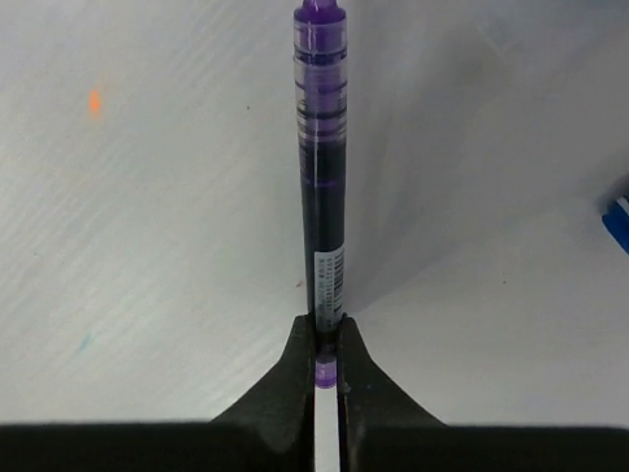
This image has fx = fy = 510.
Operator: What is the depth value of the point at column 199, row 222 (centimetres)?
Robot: 14.1 centimetres
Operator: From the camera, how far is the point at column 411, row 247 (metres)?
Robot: 0.141 metres
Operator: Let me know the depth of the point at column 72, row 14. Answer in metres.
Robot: 0.112 metres
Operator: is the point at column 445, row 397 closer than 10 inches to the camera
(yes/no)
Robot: yes
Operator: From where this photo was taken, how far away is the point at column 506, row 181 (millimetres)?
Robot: 128 millimetres
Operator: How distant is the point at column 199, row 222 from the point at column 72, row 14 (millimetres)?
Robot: 56 millimetres
